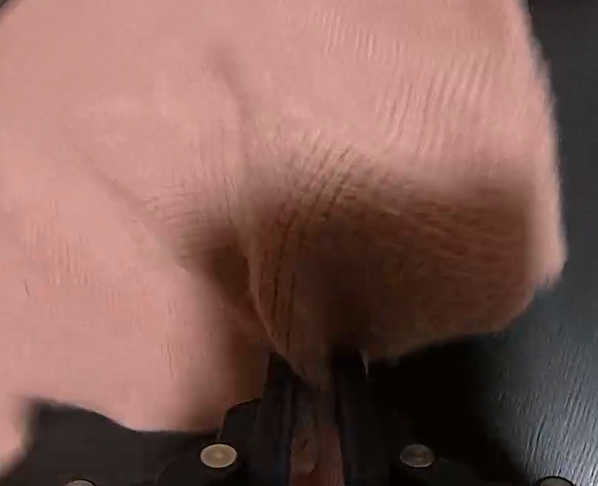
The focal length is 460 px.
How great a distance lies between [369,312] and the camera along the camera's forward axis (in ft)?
0.411

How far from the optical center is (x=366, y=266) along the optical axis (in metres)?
0.126

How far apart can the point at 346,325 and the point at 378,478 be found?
5.6 centimetres

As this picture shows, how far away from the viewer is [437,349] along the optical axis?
12.6 centimetres

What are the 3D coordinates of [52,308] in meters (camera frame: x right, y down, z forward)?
(-0.108, 0.028, 0.179)

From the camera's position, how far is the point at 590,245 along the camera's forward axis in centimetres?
11.5

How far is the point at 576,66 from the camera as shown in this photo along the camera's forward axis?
13.6 centimetres

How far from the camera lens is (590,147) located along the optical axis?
124 mm

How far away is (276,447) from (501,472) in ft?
0.231

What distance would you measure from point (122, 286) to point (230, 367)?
0.055 meters

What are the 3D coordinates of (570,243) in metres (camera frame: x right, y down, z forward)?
(0.080, 0.000, 0.118)

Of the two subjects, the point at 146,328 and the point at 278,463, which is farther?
the point at 146,328

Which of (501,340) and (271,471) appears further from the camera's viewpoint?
(501,340)

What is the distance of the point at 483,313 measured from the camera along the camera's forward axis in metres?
0.121

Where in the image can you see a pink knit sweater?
[250, 83]

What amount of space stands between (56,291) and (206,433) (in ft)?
0.303

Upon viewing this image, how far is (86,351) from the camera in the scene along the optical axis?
171mm

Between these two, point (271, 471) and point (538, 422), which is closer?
point (271, 471)
